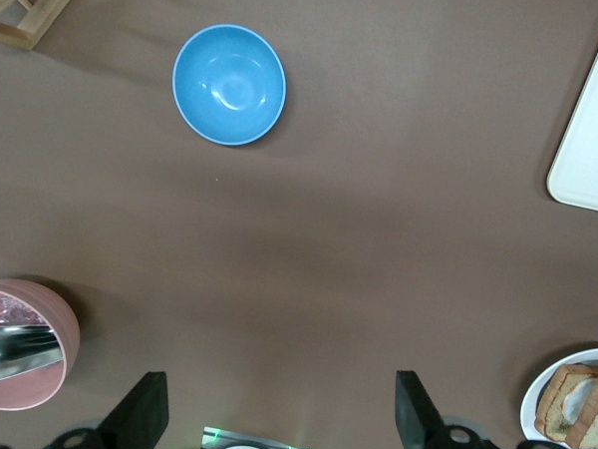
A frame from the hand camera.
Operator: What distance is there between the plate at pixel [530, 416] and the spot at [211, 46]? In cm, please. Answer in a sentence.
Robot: The distance separating the plate at pixel [530, 416] and the spot at [211, 46] is roughly 72 centimetres.
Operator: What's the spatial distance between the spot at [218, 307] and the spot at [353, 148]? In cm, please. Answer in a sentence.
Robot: A straight line from the spot at [218, 307] to the spot at [353, 148] would be 31 centimetres long.
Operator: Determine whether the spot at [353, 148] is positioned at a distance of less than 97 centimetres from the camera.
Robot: yes
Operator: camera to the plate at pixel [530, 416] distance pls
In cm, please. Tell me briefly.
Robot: The plate at pixel [530, 416] sits 60 centimetres from the camera.
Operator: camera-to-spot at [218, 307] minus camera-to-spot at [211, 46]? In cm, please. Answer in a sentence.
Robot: The camera's distance to the spot at [218, 307] is greater than its distance to the spot at [211, 46] by 14 centimetres.
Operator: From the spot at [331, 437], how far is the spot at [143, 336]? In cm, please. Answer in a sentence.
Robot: From the spot at [331, 437] to the spot at [143, 336] it is 36 centimetres.
